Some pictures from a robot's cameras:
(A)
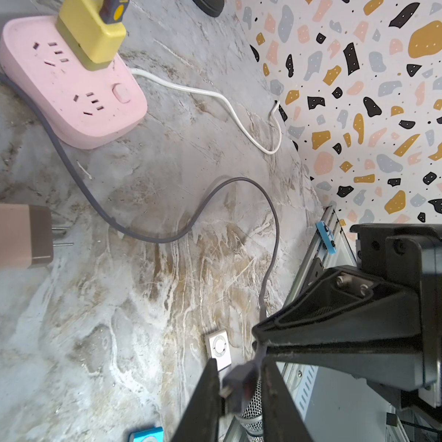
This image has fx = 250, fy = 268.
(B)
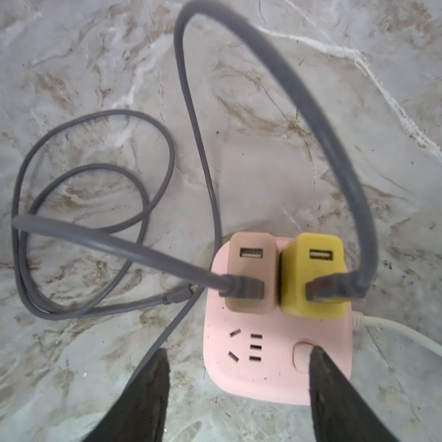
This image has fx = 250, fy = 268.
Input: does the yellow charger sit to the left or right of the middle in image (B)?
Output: Right
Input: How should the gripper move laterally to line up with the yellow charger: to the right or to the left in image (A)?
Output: Left
